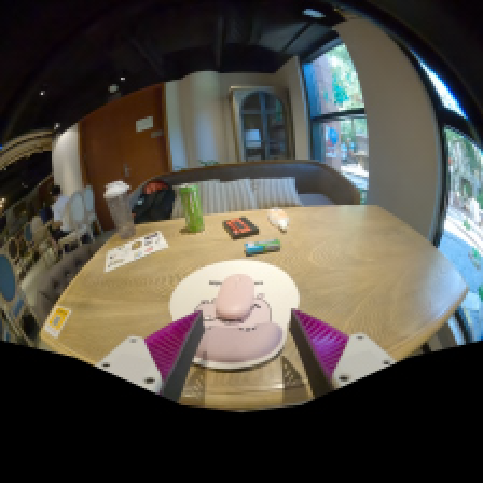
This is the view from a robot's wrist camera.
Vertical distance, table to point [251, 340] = 1.7 cm
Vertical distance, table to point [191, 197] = 11.4 cm
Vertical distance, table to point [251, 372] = 0.0 cm
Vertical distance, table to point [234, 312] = 1.8 cm
